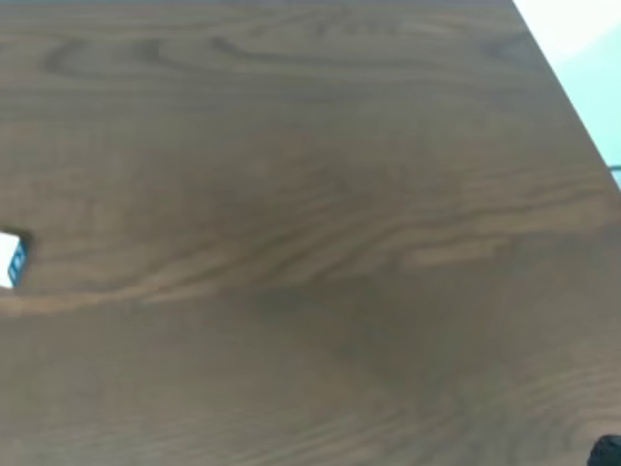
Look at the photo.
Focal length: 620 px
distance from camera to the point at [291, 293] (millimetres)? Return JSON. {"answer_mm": 513}
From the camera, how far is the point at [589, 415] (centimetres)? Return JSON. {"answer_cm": 51.9}
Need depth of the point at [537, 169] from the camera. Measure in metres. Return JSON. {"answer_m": 0.650}
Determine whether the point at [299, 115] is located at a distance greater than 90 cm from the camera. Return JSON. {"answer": false}
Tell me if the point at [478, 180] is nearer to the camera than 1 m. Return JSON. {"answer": true}
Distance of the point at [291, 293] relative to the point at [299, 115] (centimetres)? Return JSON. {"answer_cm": 19.3}
